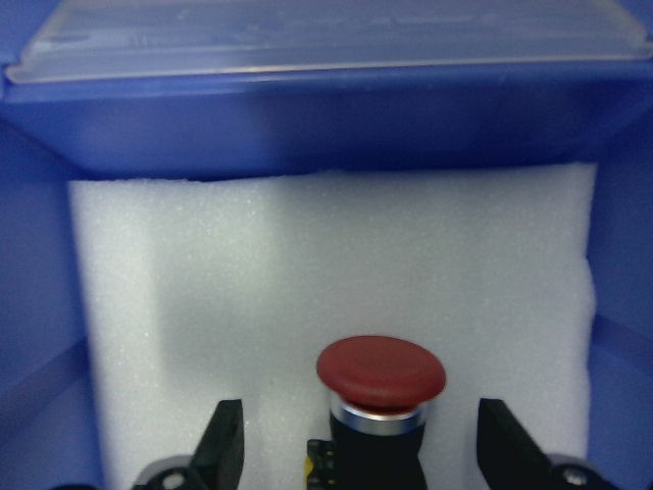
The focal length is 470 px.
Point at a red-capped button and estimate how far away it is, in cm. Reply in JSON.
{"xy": [380, 373], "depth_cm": 13.4}
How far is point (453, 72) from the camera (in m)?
0.116
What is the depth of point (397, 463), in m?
0.138
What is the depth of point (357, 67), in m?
0.115
